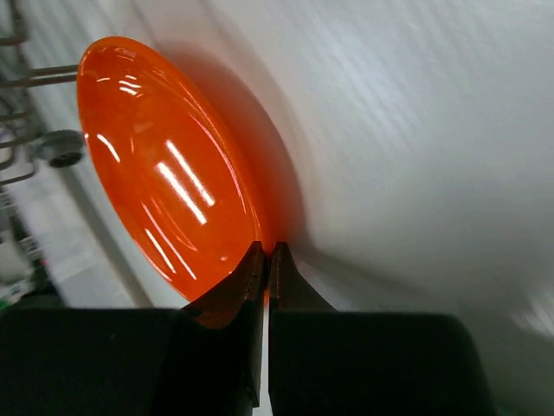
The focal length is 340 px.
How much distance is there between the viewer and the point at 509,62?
73mm

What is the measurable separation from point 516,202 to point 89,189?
0.346 meters

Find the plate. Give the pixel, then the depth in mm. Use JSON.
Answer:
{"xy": [164, 191], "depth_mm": 198}

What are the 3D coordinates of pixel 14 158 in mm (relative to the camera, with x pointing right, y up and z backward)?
(-194, 34, -240)

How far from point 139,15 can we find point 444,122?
14.7 cm

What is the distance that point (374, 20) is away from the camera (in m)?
0.089

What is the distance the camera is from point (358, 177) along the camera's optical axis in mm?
111

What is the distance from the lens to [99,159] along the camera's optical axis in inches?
8.46

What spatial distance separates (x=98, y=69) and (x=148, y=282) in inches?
8.03

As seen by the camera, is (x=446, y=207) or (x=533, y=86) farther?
(x=446, y=207)

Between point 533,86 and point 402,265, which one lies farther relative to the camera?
point 402,265

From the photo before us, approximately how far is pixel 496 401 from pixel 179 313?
121 millimetres

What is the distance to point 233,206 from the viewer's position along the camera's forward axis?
0.525 feet

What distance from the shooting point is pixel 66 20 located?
0.703ft

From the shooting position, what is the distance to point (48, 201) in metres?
0.458

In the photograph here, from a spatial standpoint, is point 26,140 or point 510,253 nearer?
point 510,253

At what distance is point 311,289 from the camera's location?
0.297 feet

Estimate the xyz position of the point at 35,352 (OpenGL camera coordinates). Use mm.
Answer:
(-23, -14, -31)
